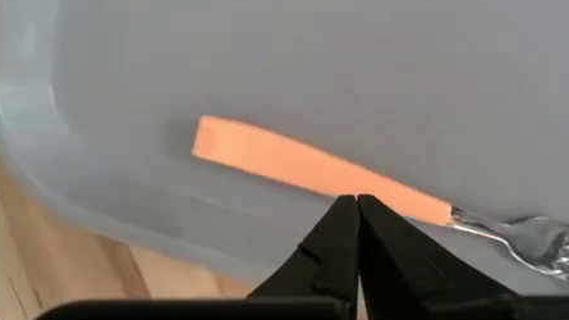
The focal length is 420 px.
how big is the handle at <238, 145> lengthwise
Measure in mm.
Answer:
I'd guess 113mm.
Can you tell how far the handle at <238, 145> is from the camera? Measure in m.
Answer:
0.177m.
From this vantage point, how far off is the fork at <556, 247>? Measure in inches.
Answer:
Roughly 6.9in.
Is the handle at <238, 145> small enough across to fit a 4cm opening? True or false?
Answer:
true
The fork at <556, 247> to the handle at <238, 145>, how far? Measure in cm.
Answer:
Somewhere around 14.3cm.
